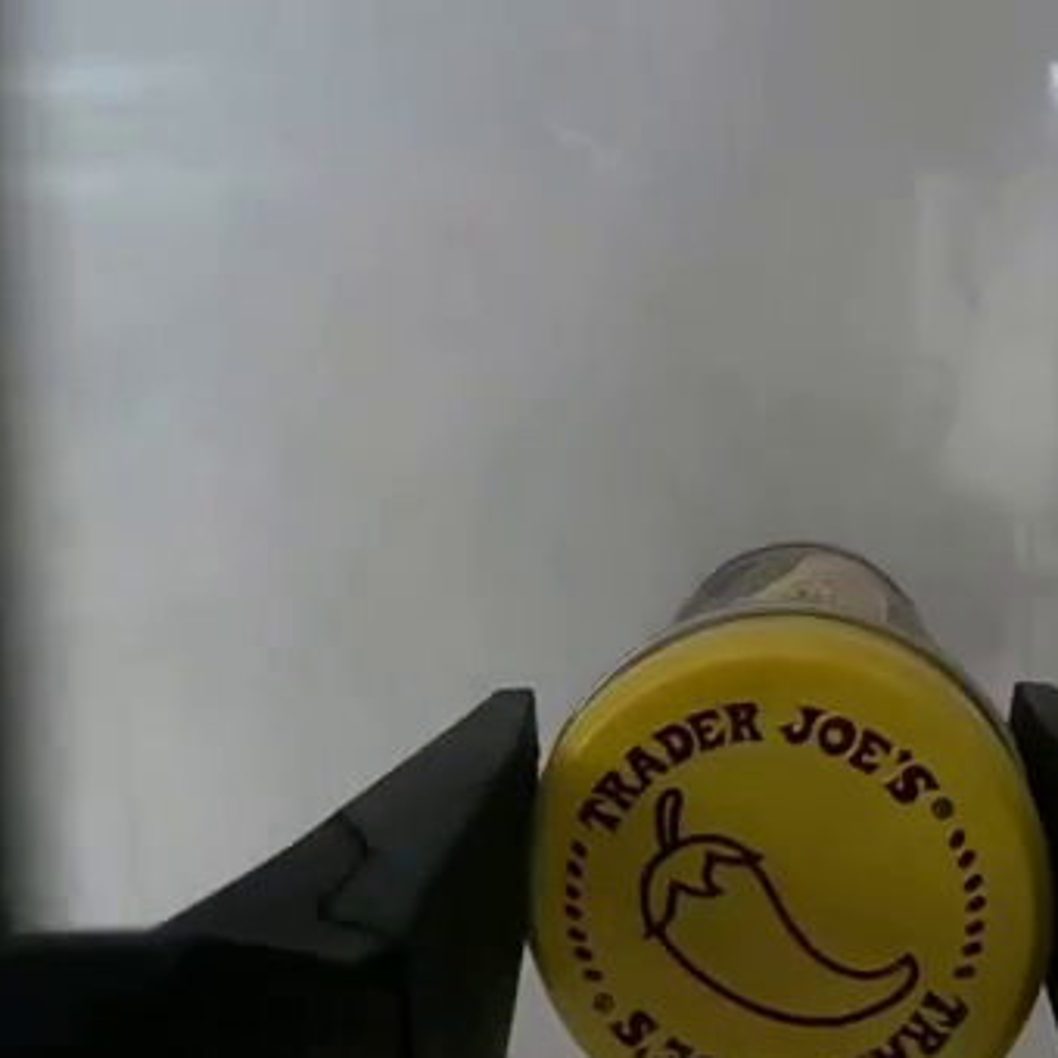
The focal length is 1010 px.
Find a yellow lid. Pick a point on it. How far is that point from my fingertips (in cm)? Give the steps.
Where the fingertips would meet: at (766, 746), depth ≈ 11.0 cm
Yellow lid: at (795, 851), depth ≈ 8.1 cm
Ahead = object depth - fingertip depth = 8.1 - 11.0 = -2.9 cm
Right of the fingertips ≈ 0.0 cm
Down from the fingertips ≈ 0.4 cm
Straight-line distance = sqrt(ahead^2 + right^2 + down^2) = sqrt((-2.9)^2 + 0.0^2 + 0.4^2) = 2.9 cm
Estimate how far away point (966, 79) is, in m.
0.192
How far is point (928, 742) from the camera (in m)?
0.079
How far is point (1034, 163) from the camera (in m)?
0.192
